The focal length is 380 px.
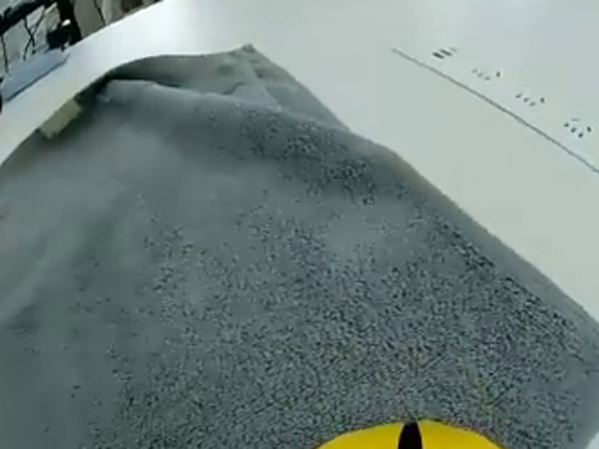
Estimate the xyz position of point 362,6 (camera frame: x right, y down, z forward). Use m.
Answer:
(0.056, -0.243, 0.373)

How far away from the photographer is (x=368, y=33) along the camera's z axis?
31.6 cm

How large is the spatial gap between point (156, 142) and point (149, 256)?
0.285 feet

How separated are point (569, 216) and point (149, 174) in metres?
0.23

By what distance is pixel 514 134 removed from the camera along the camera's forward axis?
0.20 metres

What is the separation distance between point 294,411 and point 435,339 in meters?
0.05

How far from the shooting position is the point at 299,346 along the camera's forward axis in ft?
0.42

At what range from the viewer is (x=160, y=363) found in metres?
0.14

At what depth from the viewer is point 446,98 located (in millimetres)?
232

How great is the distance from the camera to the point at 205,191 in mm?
188

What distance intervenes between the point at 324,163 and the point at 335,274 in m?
0.06

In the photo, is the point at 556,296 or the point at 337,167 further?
the point at 337,167

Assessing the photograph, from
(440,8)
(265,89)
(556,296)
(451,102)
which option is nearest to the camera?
(556,296)

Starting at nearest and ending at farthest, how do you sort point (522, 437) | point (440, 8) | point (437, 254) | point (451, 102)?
point (522, 437) < point (437, 254) < point (451, 102) < point (440, 8)

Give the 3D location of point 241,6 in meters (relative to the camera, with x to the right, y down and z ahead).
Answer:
(-0.088, -0.271, 0.424)

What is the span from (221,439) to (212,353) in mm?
31

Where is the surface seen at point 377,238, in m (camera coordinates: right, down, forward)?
(0.031, 0.005, 0.150)

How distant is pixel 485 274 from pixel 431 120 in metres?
0.12

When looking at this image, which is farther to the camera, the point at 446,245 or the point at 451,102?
the point at 451,102

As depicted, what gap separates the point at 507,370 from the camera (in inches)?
4.12

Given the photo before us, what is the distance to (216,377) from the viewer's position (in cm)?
12.7

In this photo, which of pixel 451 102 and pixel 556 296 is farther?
pixel 451 102

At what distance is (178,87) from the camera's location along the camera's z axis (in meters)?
0.28
